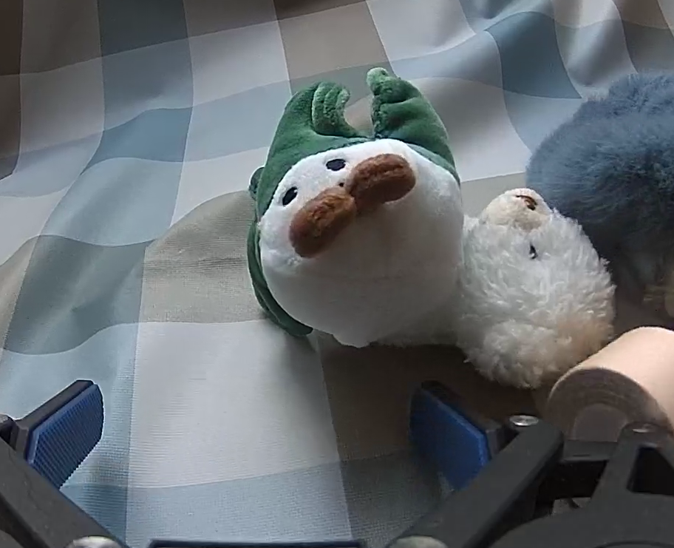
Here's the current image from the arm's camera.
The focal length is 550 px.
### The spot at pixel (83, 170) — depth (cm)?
28.2 centimetres.

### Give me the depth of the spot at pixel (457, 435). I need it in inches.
4.4 inches.

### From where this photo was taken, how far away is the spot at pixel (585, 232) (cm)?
15.3 centimetres.

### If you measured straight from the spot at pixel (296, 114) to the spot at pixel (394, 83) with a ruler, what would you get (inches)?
1.2 inches.

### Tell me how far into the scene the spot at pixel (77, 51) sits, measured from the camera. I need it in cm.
33.0 centimetres.

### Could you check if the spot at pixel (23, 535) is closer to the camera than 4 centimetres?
No.

